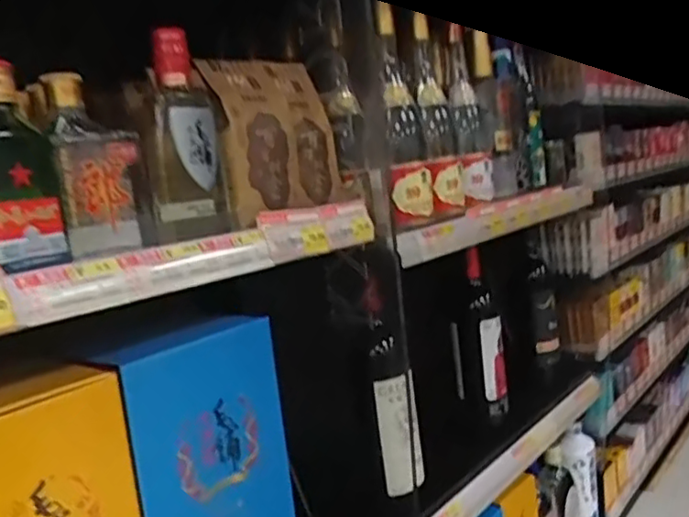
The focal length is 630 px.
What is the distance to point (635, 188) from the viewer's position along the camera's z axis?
4.540 feet

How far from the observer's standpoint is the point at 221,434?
1.562 ft

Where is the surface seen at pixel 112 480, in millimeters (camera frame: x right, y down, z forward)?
(-153, 146, 412)

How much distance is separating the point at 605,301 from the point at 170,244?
3.133 ft

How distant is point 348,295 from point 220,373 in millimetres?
200

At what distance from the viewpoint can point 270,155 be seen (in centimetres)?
50.7

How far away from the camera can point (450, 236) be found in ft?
2.305

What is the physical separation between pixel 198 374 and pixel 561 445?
2.556ft

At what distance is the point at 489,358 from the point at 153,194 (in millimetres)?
584

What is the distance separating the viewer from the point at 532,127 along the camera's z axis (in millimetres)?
905

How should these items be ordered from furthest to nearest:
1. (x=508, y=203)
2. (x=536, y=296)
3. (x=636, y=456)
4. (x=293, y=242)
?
(x=636, y=456) → (x=536, y=296) → (x=508, y=203) → (x=293, y=242)

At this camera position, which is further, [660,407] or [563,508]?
[660,407]

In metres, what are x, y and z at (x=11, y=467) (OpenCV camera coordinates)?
(-0.192, 0.121, 0.361)

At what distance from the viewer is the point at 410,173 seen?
2.236 ft

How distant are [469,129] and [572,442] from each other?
0.588m

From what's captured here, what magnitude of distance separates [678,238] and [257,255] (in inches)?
56.42

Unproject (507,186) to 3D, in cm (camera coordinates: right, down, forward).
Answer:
(22.6, -10.0, 87.0)

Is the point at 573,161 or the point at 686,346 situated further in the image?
the point at 686,346

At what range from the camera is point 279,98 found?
525 mm

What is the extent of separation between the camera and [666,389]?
4.907 ft

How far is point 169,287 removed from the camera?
1.387 feet

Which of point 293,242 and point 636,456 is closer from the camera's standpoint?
point 293,242

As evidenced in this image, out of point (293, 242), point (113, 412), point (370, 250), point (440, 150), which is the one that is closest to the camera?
point (113, 412)
